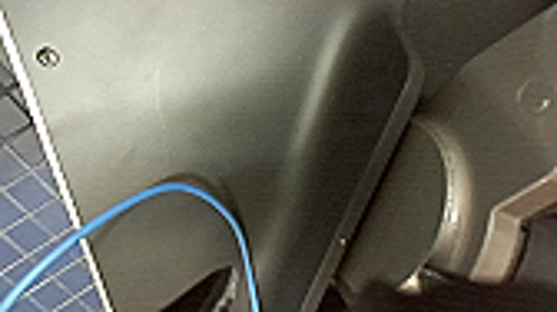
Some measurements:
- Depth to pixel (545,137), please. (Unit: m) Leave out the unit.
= 0.108
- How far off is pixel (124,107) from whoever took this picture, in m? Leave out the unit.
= 0.164
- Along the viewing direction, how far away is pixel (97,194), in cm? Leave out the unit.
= 16.8
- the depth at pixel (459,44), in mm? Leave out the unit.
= 233
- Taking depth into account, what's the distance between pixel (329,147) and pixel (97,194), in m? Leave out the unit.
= 0.137
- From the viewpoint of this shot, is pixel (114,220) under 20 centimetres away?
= yes
